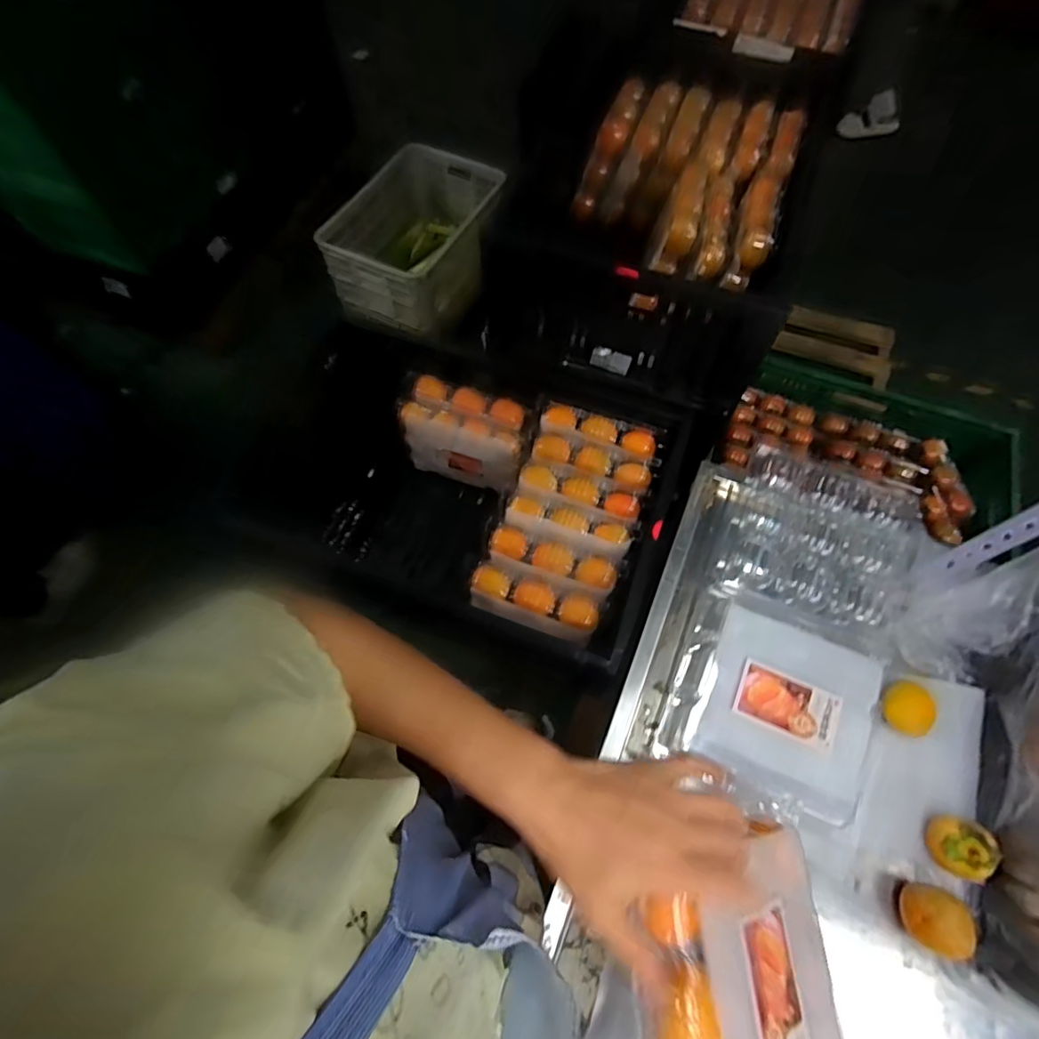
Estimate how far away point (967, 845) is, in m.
0.493
